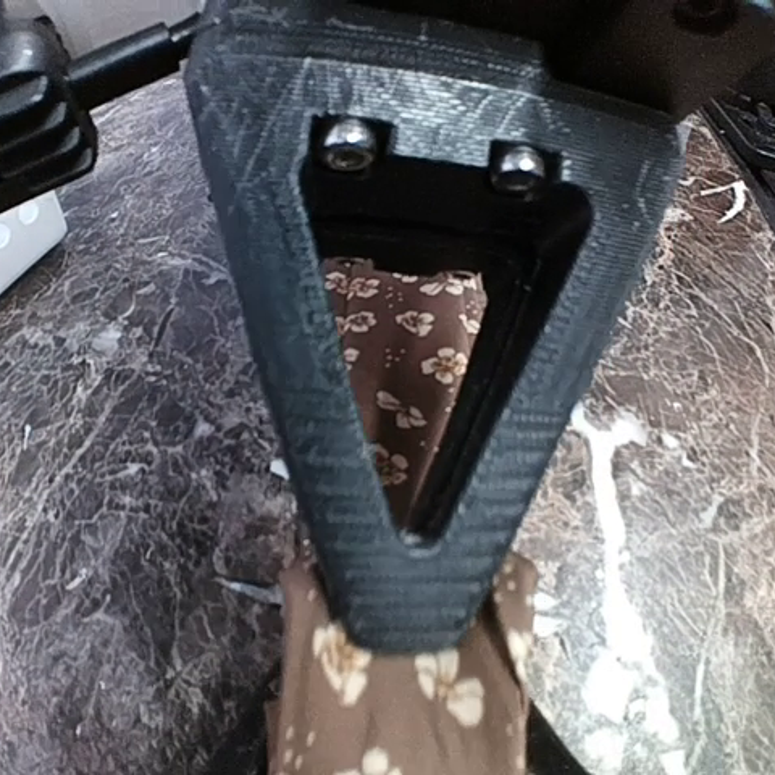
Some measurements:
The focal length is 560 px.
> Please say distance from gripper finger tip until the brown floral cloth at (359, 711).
Around 3 cm.
